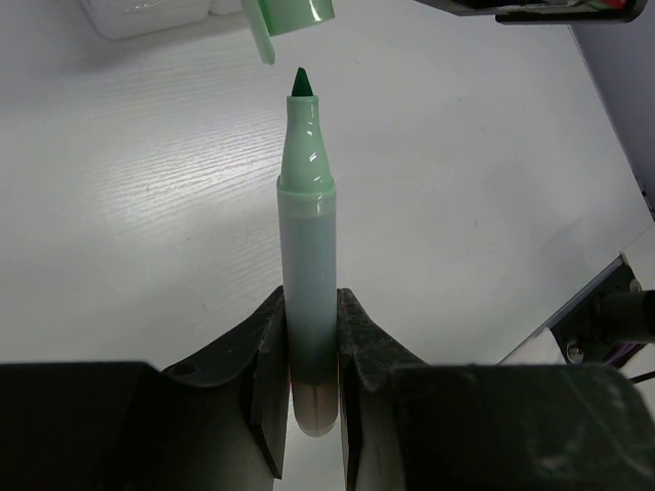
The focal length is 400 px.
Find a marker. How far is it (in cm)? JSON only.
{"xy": [305, 183], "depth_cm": 9.3}
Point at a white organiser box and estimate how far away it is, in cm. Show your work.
Location: (117, 19)
Endpoints: (91, 19), (202, 19)
Size in pixels = 202 - 91 = 111 px
Physical size ≈ 8.4 cm
Distance from the camera = focal length × physical size / size in pixels = 400 × 8.4 / 111 = 30.3 cm
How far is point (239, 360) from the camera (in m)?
0.081
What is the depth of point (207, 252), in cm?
30.8
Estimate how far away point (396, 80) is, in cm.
43.0
